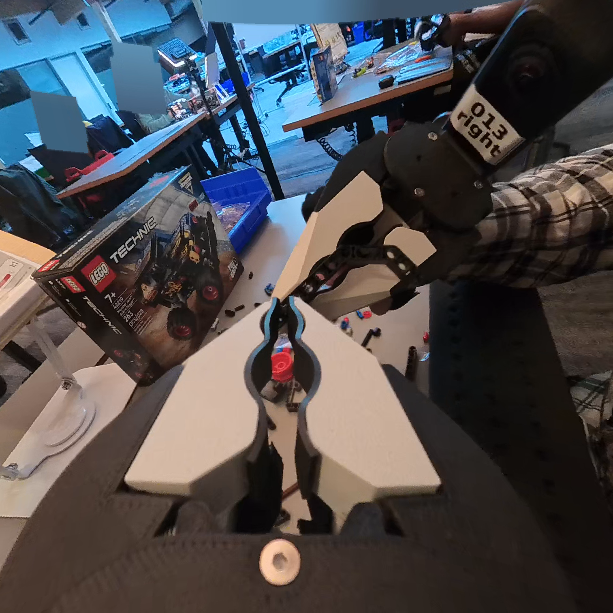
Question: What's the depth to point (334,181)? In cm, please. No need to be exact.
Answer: 19

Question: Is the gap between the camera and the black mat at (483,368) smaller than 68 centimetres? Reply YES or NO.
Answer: YES.

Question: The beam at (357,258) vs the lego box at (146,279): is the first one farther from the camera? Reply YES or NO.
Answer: NO.

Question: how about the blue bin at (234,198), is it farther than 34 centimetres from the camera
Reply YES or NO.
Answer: YES.

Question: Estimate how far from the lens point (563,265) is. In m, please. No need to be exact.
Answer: 0.33

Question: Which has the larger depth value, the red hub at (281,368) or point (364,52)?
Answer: point (364,52)

